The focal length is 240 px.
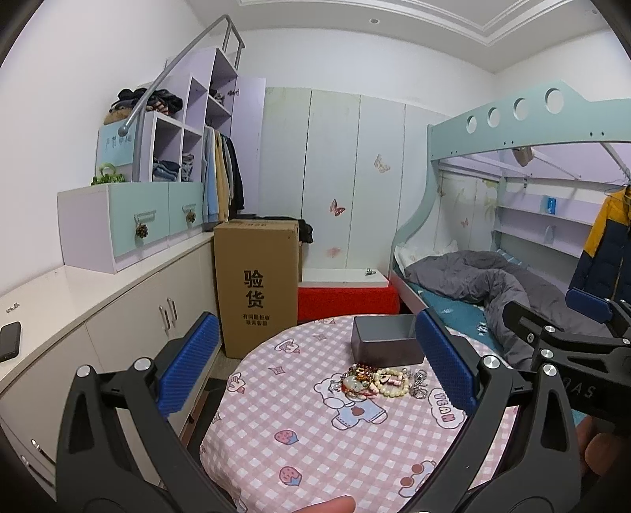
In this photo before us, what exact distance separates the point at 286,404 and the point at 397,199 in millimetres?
1860

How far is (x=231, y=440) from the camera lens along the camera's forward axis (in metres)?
0.237

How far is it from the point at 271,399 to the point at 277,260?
3.056ft

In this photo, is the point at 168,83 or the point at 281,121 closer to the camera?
the point at 168,83

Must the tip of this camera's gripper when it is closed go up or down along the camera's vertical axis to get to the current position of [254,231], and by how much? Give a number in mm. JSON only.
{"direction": "up", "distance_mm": 99}

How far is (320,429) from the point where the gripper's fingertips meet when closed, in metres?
0.275

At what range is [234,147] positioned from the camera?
5.497ft

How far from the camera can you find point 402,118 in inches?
69.96

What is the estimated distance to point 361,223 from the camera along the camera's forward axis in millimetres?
1958

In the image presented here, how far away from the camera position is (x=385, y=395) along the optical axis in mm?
343

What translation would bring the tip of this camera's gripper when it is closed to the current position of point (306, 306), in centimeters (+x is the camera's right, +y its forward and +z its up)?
(-7.8, 154.5, -40.1)

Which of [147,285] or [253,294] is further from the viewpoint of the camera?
[253,294]

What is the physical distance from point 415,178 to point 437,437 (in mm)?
1959

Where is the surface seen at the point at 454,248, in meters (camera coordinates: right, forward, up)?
(1.245, 1.960, -0.045)

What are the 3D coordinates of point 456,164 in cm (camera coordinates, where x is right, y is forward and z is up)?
(122.9, 182.8, 70.0)

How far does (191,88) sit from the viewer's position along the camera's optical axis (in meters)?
1.044

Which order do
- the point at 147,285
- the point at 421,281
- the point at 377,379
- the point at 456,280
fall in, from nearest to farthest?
the point at 377,379 < the point at 147,285 < the point at 456,280 < the point at 421,281

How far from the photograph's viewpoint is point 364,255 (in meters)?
2.015

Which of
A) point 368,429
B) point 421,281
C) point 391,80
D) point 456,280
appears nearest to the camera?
point 368,429

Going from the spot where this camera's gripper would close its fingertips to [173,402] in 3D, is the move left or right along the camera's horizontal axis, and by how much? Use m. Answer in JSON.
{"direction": "left", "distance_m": 0.052}

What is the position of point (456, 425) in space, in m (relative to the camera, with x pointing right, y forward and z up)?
(0.217, 0.252, -0.282)

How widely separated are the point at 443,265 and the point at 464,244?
0.622 metres

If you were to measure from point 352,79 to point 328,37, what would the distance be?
1.680 feet

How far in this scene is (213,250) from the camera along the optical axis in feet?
4.117

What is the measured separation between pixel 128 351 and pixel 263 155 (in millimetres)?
1645

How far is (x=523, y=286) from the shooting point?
111.9 centimetres
